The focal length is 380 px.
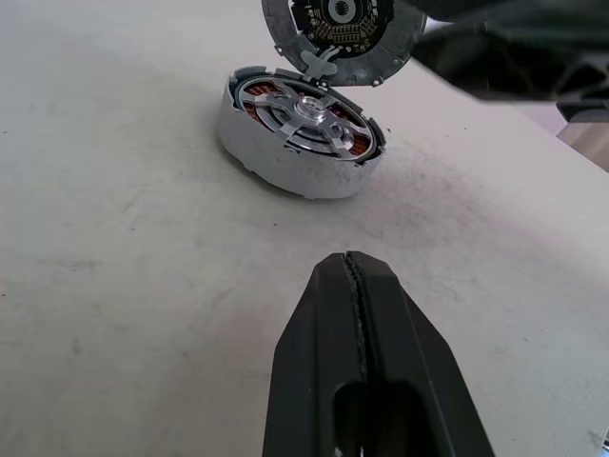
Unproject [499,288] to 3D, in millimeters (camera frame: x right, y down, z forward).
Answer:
(110, 33, 211)

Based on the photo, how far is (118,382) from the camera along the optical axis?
10.5cm

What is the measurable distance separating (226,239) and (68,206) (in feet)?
0.199

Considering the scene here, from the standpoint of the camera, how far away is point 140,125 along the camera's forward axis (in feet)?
0.617

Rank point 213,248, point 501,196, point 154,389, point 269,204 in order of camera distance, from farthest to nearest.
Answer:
point 501,196 > point 269,204 > point 213,248 > point 154,389

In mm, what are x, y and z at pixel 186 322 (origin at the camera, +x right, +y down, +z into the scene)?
(-41, 31, 125)

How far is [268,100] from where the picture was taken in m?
0.199

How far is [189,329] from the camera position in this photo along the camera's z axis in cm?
12.4

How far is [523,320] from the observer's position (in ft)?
0.656

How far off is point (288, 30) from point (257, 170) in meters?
0.081

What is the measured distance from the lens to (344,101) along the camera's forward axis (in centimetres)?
22.8

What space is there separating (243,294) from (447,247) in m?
0.135

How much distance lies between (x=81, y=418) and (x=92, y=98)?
0.157 meters

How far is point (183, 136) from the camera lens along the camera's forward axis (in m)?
0.195

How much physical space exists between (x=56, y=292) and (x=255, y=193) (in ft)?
0.317

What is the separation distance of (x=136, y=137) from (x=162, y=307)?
0.096 m

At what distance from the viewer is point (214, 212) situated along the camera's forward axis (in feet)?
0.546

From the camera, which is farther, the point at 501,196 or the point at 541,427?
the point at 501,196

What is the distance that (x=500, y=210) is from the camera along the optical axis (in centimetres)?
28.2

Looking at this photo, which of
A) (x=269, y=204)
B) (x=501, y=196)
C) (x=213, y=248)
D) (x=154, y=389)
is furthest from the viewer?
(x=501, y=196)

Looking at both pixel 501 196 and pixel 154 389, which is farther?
pixel 501 196

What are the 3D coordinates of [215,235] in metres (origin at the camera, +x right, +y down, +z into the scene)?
(-0.038, 0.002, 0.157)

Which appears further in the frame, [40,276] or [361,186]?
[361,186]
